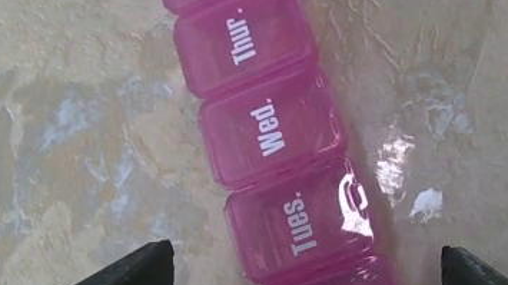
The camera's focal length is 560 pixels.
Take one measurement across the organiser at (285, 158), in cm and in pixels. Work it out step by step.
True size ≈ 3.9 cm
Endpoints: (217, 180), (346, 140)
Size in pixels = √((346 − 217)² + (180 − 140)²) = 135 px
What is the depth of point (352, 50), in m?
0.18
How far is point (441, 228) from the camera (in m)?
0.17
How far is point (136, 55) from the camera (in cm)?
19.6
